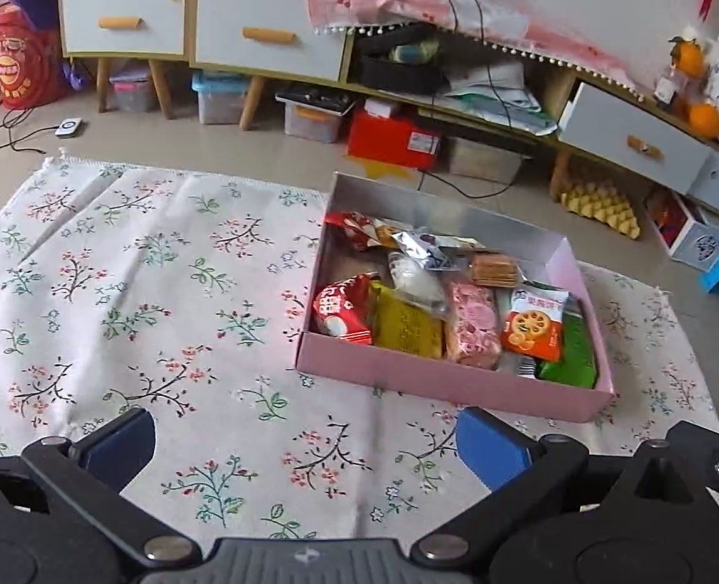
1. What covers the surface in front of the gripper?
A white floral cloth
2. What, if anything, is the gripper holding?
Nothing
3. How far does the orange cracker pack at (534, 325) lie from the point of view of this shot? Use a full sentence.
The orange cracker pack at (534, 325) sits 34.2 cm from the camera.
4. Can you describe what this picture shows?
An open pink box of colorful packaged snacks sits on a floral-patterned cloth, with a gripper in the foreground and a low cabinet with drawers behind.
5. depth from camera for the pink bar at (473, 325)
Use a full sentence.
Relative to the camera, the pink bar at (473, 325) sits at a depth of 33.4 cm.
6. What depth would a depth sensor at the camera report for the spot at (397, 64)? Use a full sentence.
From the lens, the spot at (397, 64) is about 94.5 cm away.
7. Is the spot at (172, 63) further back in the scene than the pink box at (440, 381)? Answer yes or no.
yes
